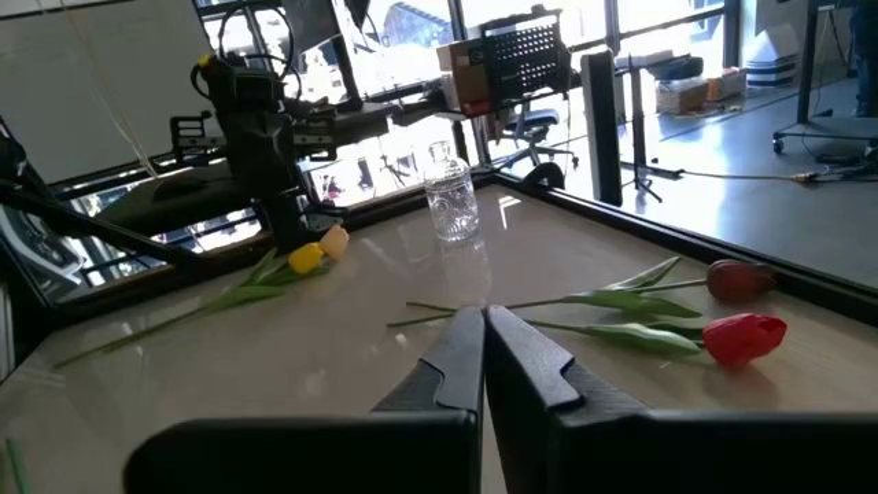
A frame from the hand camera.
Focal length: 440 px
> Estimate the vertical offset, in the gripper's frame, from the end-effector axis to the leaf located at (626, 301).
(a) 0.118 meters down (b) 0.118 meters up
a
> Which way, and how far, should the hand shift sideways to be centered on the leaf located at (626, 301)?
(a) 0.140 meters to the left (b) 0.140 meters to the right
b
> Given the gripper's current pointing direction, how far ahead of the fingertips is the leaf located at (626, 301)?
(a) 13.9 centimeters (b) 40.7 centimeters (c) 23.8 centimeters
c
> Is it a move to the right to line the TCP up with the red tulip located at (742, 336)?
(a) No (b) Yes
b
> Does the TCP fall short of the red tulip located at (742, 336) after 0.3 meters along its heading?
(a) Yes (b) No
b
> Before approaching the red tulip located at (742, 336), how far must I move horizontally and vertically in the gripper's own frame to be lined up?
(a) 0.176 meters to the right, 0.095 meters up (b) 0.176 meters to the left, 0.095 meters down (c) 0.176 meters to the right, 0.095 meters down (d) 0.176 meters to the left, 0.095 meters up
c
